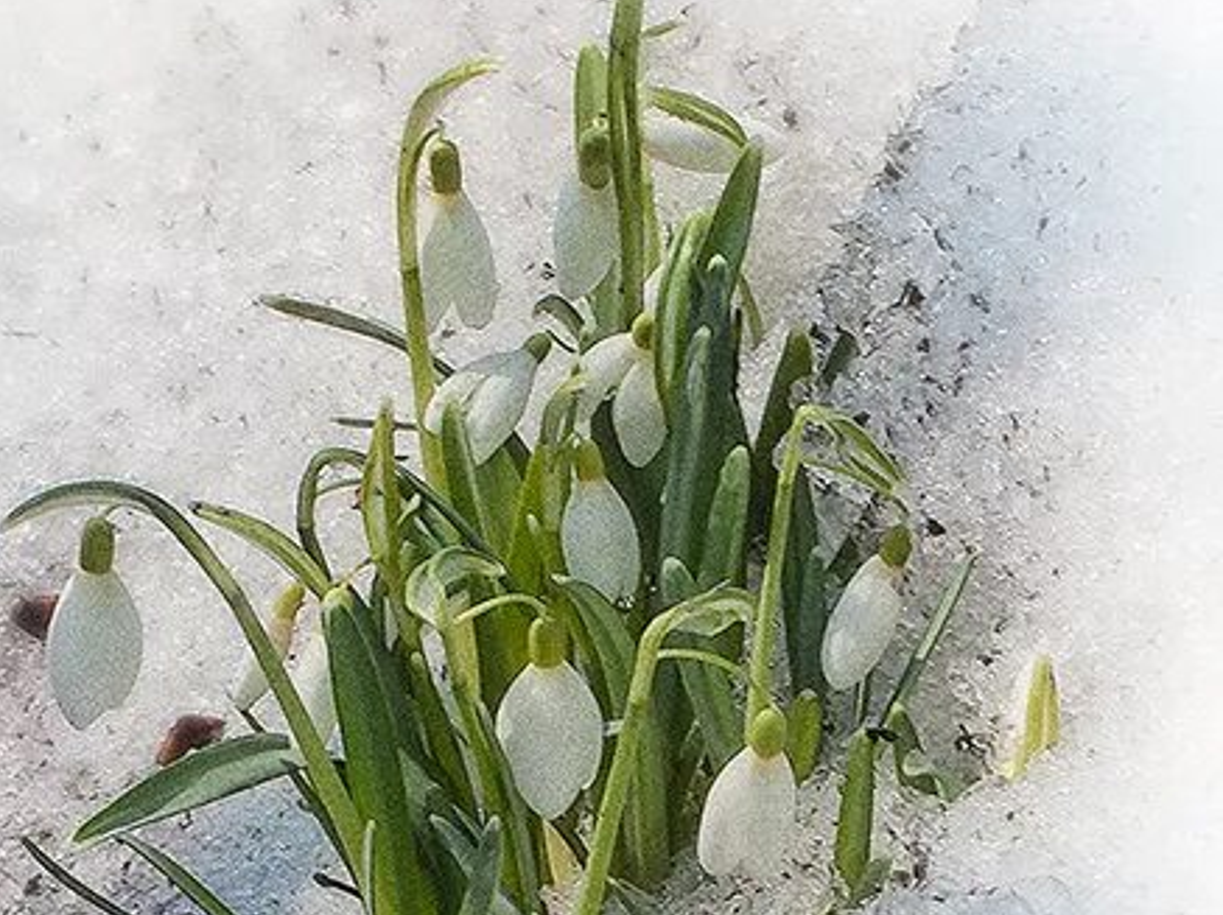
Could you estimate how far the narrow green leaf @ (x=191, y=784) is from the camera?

42.3 cm.

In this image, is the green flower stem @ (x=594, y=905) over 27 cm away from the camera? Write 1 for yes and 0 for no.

1

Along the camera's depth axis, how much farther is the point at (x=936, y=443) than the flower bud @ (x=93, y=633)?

6.5 cm.

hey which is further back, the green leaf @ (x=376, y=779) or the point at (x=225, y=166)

The point at (x=225, y=166).

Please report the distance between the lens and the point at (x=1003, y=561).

45.9 cm.

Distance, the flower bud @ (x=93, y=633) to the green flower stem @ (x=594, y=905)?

6.4 cm.

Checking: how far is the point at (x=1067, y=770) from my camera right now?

43.0 cm.

